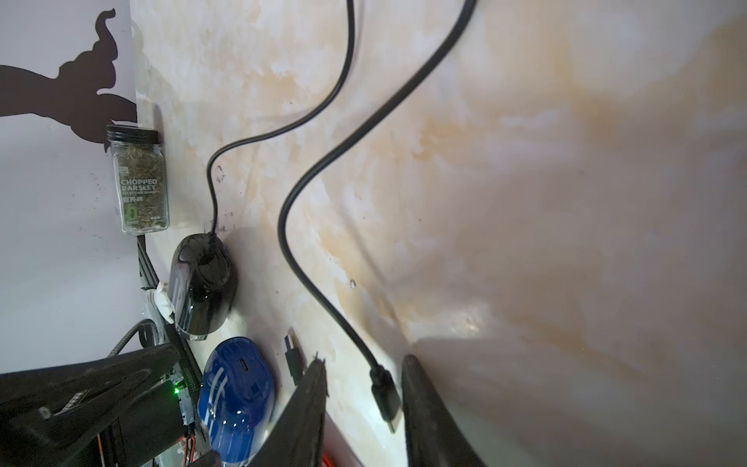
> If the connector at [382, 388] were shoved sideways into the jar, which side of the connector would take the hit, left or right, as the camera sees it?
Left.
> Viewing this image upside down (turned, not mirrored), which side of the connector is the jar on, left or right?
Right.
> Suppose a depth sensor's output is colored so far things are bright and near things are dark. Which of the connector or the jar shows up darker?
The connector.
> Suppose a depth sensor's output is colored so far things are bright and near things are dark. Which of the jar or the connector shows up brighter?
The jar.
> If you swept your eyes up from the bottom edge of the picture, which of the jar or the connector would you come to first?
The connector.
